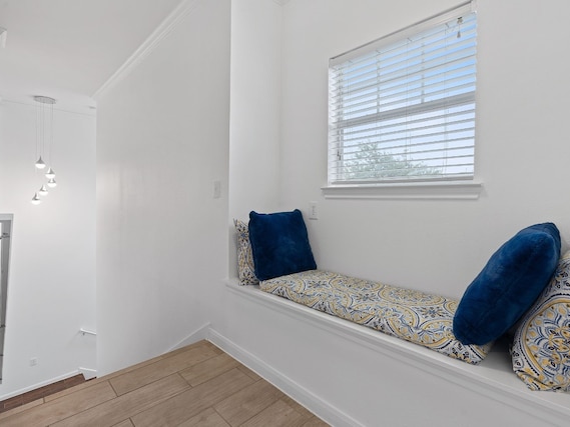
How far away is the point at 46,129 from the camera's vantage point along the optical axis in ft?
17.0

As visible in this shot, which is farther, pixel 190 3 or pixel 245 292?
pixel 190 3

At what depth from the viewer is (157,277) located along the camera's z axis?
9.92 feet

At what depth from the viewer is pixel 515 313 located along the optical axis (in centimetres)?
98

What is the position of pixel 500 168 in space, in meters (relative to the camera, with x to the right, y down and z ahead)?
(1.01, -0.21, 1.42)

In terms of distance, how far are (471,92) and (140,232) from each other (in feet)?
10.4

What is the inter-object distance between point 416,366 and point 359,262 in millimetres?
848

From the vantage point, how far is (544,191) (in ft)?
4.27

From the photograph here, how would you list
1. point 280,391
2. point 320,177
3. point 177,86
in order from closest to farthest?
point 280,391
point 320,177
point 177,86

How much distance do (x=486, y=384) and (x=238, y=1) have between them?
2.57 m

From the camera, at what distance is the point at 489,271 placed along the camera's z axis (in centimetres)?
102

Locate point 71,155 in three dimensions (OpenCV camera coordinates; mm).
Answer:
(-3619, -989, 5418)

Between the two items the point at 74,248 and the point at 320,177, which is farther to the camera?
the point at 74,248

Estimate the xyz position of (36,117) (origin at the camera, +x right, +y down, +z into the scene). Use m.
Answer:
(-3.94, -1.53, 5.08)

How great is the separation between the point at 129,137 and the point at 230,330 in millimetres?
2605

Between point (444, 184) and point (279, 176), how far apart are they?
128 cm

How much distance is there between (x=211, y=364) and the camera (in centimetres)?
201

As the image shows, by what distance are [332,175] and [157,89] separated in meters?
1.99

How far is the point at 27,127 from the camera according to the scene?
5015mm

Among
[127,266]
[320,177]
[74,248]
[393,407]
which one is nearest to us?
[393,407]

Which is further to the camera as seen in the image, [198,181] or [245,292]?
[198,181]

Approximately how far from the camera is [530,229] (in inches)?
44.9

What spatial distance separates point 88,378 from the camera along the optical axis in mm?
5407
